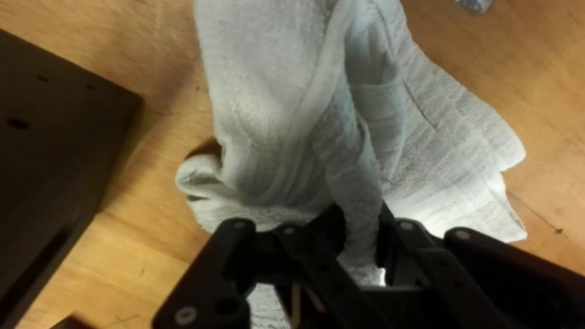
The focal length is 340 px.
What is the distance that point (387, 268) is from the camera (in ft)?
0.43

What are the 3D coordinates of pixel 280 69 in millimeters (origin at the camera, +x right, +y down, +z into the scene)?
(-6, -42, 144)

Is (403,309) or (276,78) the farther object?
(276,78)

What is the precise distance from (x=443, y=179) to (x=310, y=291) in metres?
0.12

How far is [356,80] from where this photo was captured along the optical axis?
15.9cm

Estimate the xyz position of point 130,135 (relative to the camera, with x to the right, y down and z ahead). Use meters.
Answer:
(-0.084, -0.016, 0.173)

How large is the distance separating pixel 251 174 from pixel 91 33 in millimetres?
96

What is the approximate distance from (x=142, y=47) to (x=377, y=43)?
0.11 metres

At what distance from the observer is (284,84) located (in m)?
0.15

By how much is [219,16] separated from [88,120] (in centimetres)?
6.6

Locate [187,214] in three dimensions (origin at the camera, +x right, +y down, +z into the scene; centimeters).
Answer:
(-6.3, 2.8, 19.7)

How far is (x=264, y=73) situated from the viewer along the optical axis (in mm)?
146

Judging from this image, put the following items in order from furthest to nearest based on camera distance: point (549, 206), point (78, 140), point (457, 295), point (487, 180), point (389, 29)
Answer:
point (549, 206) > point (487, 180) > point (389, 29) > point (78, 140) > point (457, 295)

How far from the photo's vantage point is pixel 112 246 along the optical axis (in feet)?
0.66

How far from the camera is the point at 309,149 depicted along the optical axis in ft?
0.50

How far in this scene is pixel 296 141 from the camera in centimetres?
15.1

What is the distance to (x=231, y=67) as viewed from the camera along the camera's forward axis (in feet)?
0.48

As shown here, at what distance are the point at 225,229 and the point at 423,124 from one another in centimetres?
11.6

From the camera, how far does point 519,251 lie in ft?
0.37

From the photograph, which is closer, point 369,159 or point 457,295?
point 457,295

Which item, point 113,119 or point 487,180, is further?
point 487,180

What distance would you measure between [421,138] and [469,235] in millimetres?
70

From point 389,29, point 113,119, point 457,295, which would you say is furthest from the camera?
point 389,29
